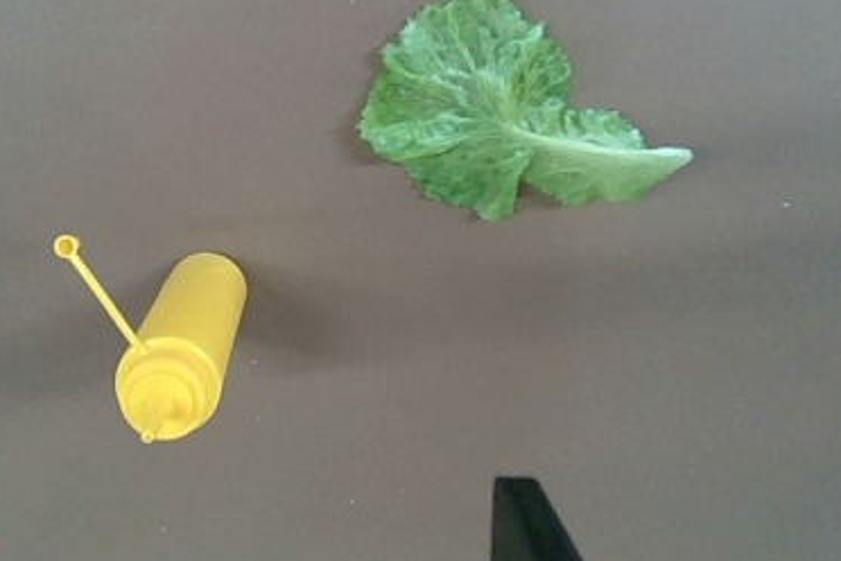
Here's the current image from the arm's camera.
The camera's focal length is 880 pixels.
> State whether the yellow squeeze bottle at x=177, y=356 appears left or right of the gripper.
Confirmed: left.
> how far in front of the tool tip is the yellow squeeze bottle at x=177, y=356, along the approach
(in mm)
Still 217 mm.
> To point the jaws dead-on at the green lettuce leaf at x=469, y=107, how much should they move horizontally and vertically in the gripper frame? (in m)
To line the gripper up with the green lettuce leaf at x=469, y=107 in its own frame, it should move 0.106 m to the right and 0.061 m up.
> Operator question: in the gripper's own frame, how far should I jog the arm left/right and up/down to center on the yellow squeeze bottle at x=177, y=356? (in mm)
Move 42 mm to the left and 44 mm down.
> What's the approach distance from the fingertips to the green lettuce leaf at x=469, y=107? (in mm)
The green lettuce leaf at x=469, y=107 is 328 mm ahead.
